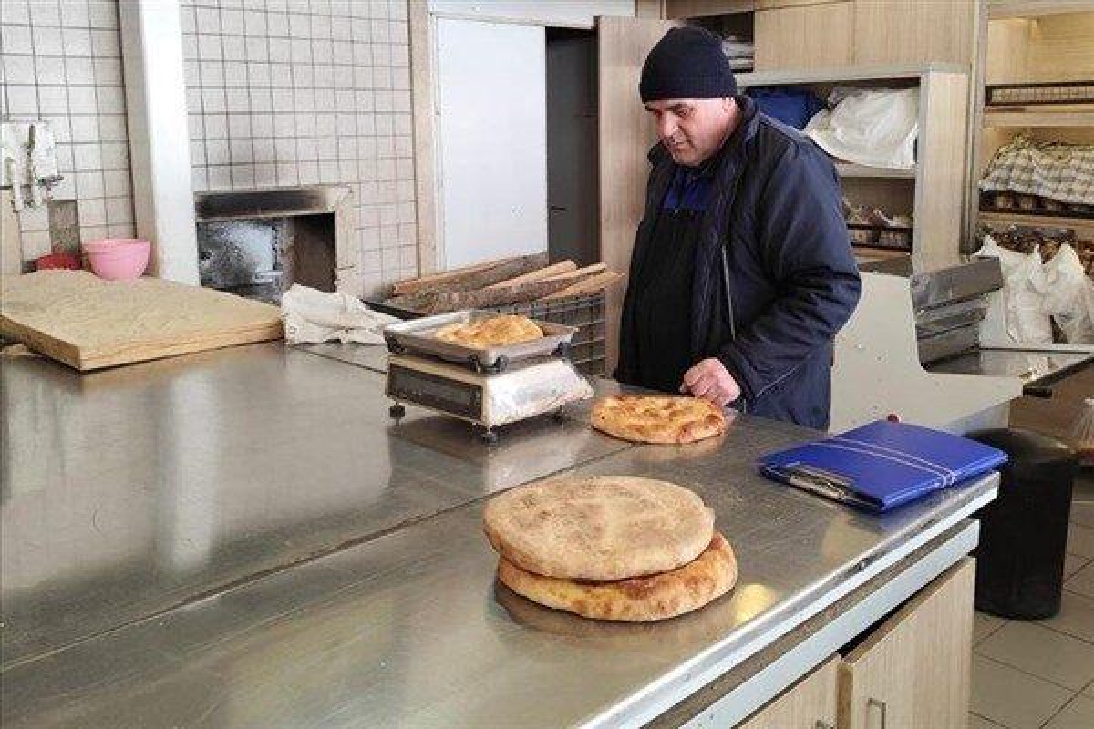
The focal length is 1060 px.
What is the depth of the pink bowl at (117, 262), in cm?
324.6
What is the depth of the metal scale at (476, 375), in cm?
193.6
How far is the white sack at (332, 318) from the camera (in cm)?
273.6
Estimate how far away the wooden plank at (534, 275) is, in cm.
404.3
